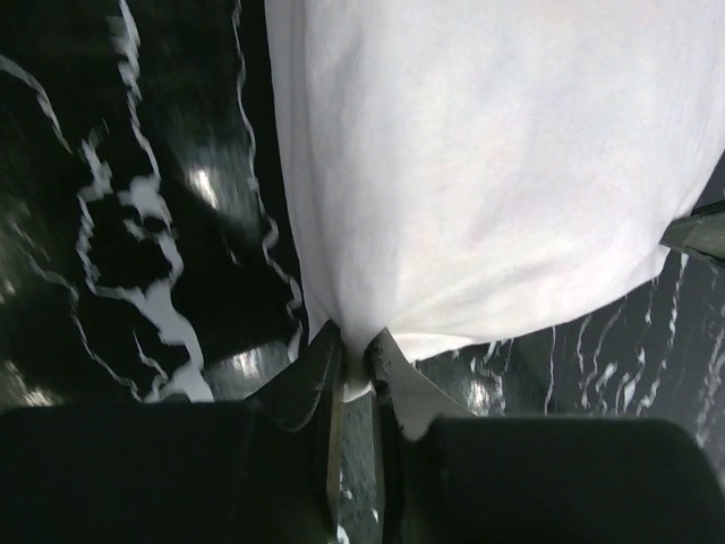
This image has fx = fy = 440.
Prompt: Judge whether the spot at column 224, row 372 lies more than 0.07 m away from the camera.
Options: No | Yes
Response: Yes

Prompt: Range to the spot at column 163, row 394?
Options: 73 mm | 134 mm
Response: 134 mm

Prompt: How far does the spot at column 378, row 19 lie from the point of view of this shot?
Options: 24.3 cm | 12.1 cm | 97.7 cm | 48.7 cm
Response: 12.1 cm

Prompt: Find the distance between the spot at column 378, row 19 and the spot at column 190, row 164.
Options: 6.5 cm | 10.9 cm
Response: 6.5 cm

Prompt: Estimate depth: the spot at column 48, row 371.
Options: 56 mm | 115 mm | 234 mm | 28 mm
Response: 115 mm

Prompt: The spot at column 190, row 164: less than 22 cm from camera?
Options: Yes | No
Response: Yes

